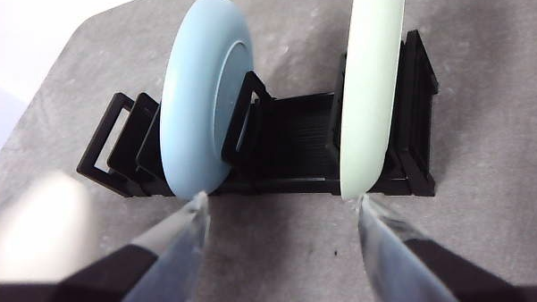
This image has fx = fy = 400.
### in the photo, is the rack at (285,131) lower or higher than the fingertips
higher

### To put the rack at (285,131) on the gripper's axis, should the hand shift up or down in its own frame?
down

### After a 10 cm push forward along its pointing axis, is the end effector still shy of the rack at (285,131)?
yes

